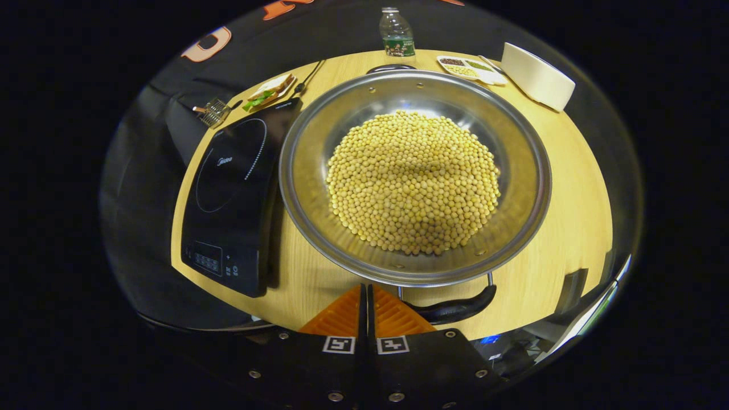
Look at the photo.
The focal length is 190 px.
The distance from the camera to the induction cooktop at (228,188) comes out to 20.1 cm.
Pixel (320,109) and pixel (508,275) differ in depth, and the closer of them is pixel (508,275).
Of pixel (277,244) and the steel pot at (515,188), the more remote from the camera is pixel (277,244).
The Euclidean distance from pixel (237,307) to the steel pot at (515,188) measures 43.0 cm.
The z-distance from the camera to pixel (472,93) is 14.8 cm.
Relative to the camera, pixel (365,150) sits at a depth of 21.3 cm.
distance from the induction cooktop at (228,188) to pixel (365,150) is roughly 20.0 cm
